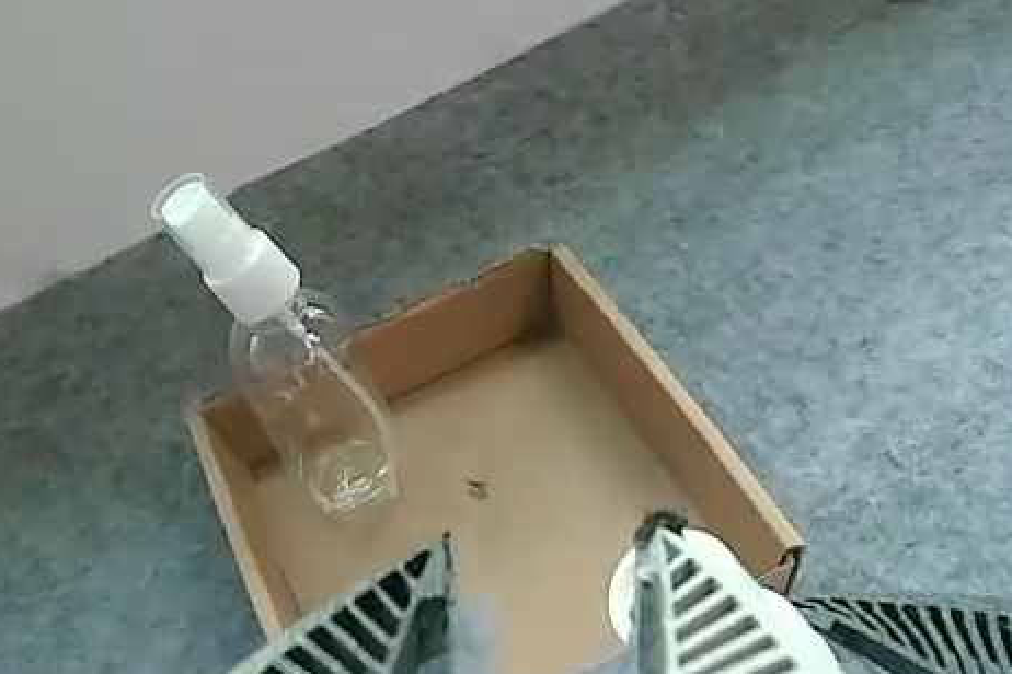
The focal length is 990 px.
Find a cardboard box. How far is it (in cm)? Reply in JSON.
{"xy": [533, 467], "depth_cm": 36.3}
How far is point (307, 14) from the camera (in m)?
0.440
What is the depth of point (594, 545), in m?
0.342
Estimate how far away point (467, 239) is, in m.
0.436
